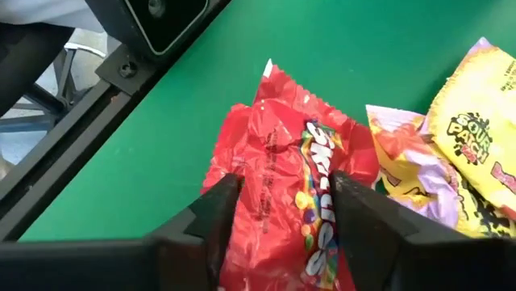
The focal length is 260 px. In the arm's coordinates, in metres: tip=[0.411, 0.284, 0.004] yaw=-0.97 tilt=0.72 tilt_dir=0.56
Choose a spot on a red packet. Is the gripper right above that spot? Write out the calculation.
Red packet: pixel (278, 178)
Where the gripper would land: (283, 188)
Gap right in the picture ≈ -0.004 m
Gap up in the picture ≈ -0.001 m
Picture right, in the arm's axes = (cos(yaw), sin(yaw)) = (cos(-0.97), sin(-0.97)) = (0.565, -0.825)
Picture up, in the arm's axes = (-sin(yaw), cos(yaw)) = (0.825, 0.565)
Move = gap right × picture right + gap up × picture up = -0.004 × (0.565, -0.825) + (-0.001) × (0.825, 0.565) = (-0.003, 0.003) m
Target = tip + move = (0.411, 0.284) + (-0.003, 0.003) = (0.408, 0.287) m
Distance to move = √((-0.003)² + 0.003²) = 0.004 m
Lined up (within 0.02 m)? 0.004 < 0.02, so yes
